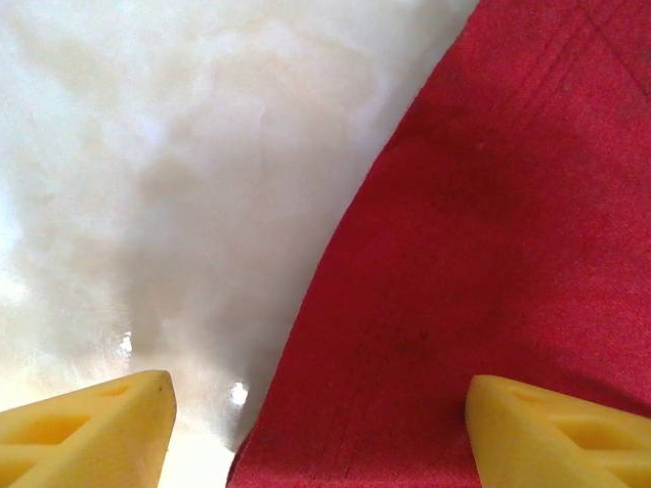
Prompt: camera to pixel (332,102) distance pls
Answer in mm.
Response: 101 mm.

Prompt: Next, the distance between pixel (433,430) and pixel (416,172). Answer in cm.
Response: 6.6 cm.

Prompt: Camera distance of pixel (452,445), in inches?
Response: 4.1 in.

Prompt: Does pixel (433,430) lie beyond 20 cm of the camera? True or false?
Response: False.

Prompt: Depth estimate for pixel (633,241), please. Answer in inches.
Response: 4.0 in.

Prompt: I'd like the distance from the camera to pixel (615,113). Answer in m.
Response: 0.099 m.

